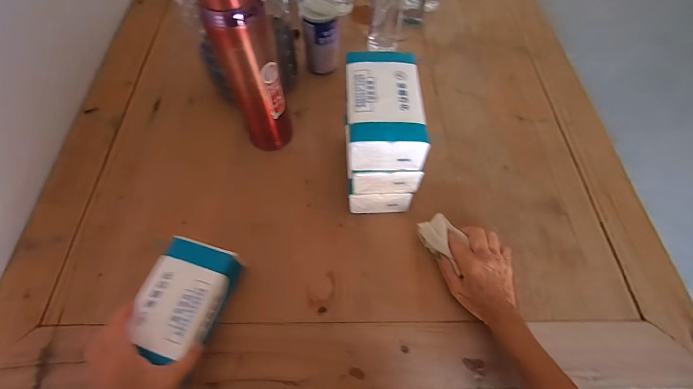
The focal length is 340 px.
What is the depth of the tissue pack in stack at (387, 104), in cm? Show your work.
Edges: (387, 52), (387, 171)
Physical span ≈ 15.3 cm
Span in pixels = 171 - 52 = 119 px
Depth = focal length * physical span / span in pixels = 340 * 15.3 / 119 = 43.7 cm
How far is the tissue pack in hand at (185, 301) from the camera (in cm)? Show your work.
Edges: (211, 245), (151, 363)
Physical span ≈ 16.8 cm
Span in pixels = sqrt((211 - 151)^2 + (363 - 245)^2) = 132 px
Depth = focal length * physical span / span in pixels = 340 * 16.8 / 132 = 43.3 cm
